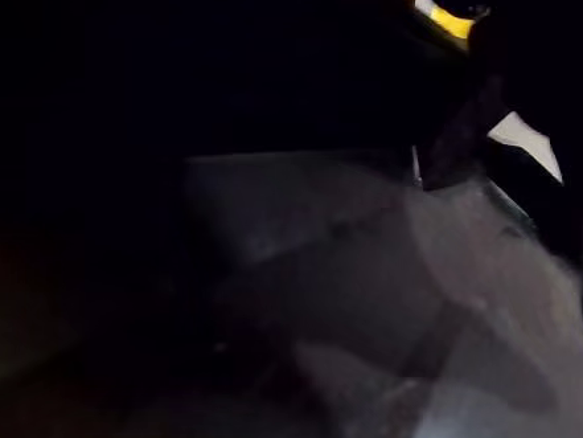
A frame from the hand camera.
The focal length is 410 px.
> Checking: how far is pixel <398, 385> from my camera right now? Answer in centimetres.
Close to 12.4 cm.
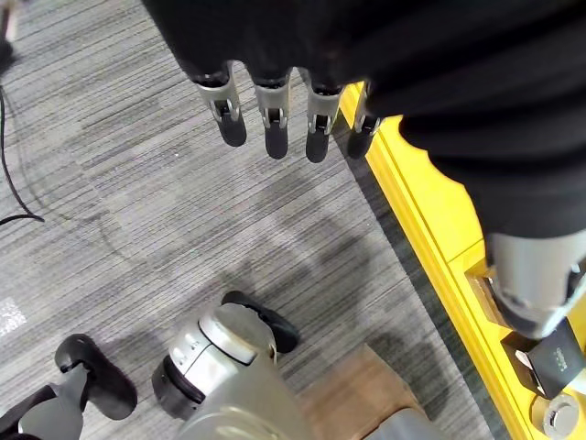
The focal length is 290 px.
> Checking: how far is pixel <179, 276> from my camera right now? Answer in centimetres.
Close to 58.1 cm.
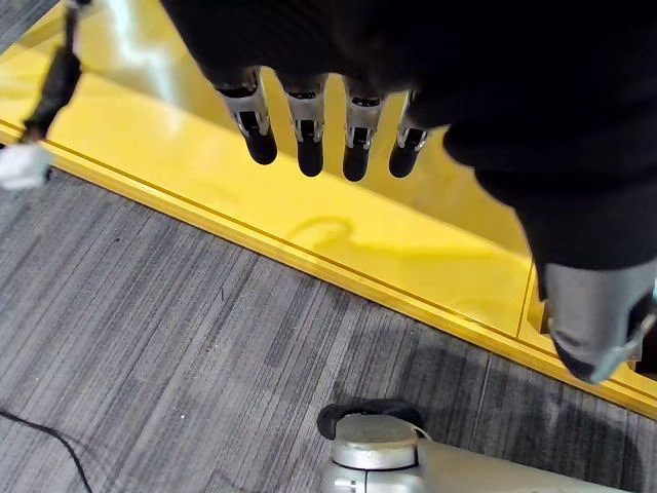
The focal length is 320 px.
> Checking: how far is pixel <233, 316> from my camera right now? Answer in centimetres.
Close to 56.2 cm.
